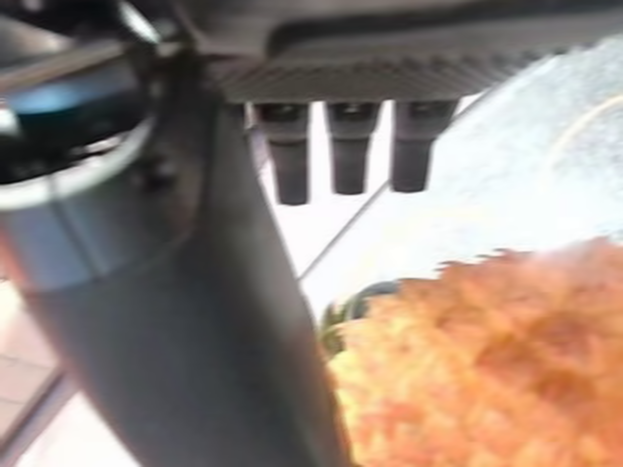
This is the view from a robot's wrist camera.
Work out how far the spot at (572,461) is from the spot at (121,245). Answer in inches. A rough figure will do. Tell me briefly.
roughly 4 in
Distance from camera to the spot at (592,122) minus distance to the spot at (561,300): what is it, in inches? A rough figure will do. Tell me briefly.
Around 5 in, I think.
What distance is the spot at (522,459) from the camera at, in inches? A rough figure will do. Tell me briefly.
Roughly 4 in.
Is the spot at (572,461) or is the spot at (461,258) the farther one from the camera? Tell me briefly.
The spot at (461,258), it's more distant.
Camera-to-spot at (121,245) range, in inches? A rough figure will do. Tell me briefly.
I'd say 2 in.
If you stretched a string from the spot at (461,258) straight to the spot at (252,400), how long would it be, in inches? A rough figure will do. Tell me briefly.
Close to 8 in.
